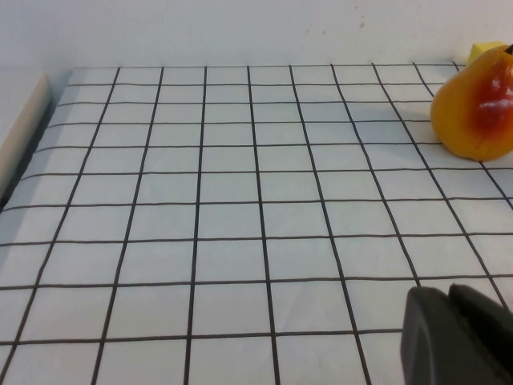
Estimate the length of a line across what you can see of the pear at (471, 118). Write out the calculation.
Real span ≈ 8.5 cm
Endpoints: (471, 62), (471, 159)
Span in pixels = 159 - 62 = 97 px
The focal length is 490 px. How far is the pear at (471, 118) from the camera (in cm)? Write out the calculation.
Distance = focal length · real span / span in pixels = 490 · 8.5 / 97 = 42.9 cm
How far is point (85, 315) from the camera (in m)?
0.316
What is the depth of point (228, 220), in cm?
38.6
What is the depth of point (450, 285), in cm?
33.4
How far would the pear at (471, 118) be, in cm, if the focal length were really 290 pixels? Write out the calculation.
Distance = focal length · real span / span in pixels = 290 · 8.5 / 97 = 25.4 cm
